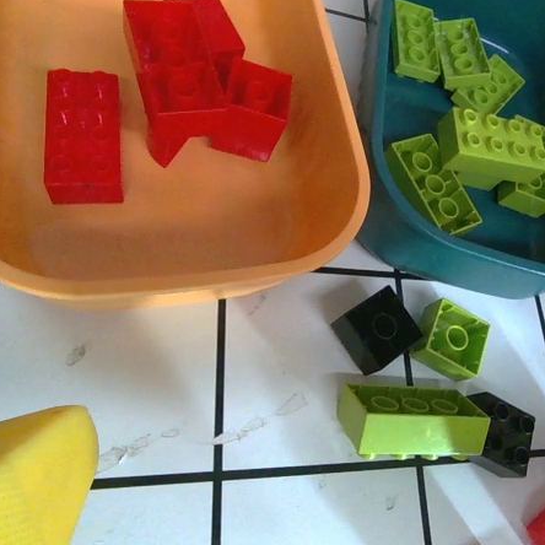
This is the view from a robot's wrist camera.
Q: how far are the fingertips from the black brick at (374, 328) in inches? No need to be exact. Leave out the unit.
6
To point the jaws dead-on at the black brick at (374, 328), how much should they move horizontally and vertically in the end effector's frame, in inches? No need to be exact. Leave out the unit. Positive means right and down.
1, 3
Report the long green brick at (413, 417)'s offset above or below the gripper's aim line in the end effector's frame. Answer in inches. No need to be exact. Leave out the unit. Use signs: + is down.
3
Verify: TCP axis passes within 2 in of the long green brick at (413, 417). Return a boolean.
false
